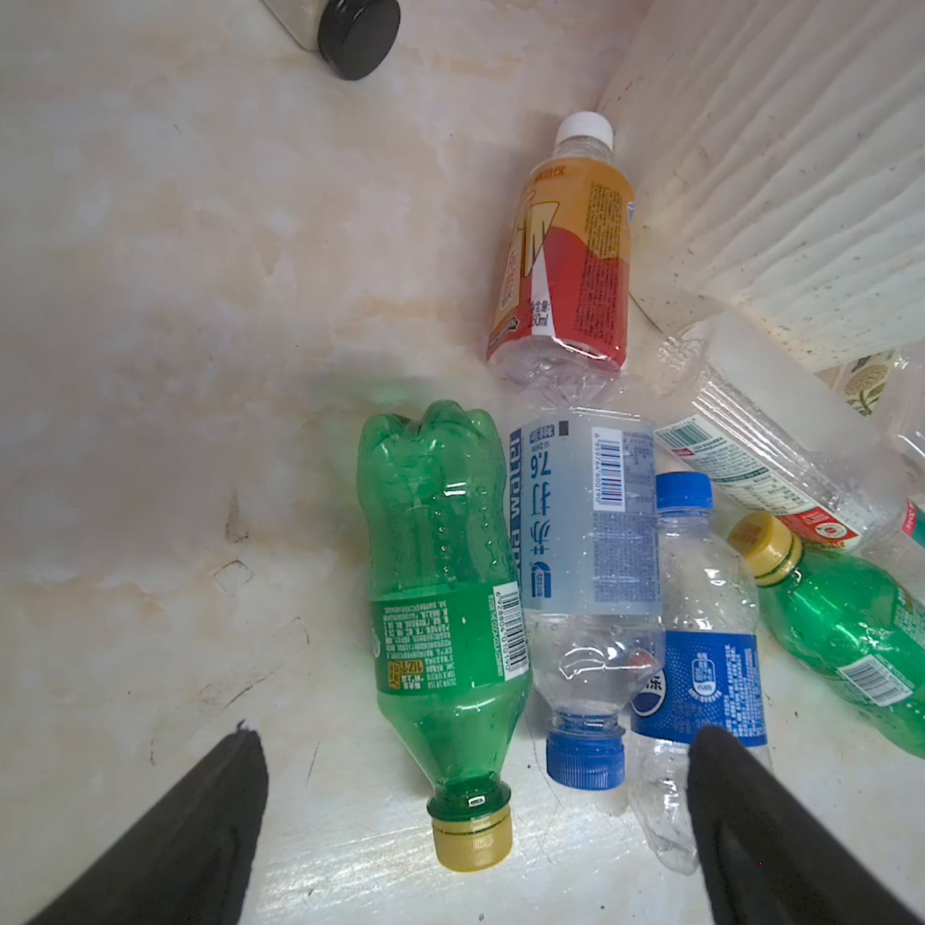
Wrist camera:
<question>If a sheet were pulled sideways across the picture so it covered the black lid before the blue-capped bottle located at 705,689, which side would it come from, right or left?</question>
<answer>left</answer>
<question>Which way, right or left, would I slide the gripper in a photo edit to move it away from the black lid?</question>
<answer>right</answer>
<question>If I widen the canvas only on the side opposite where the blue-capped bottle located at 705,689 lies relative to the gripper, do I extend the left or right edge?</question>
<answer>left</answer>
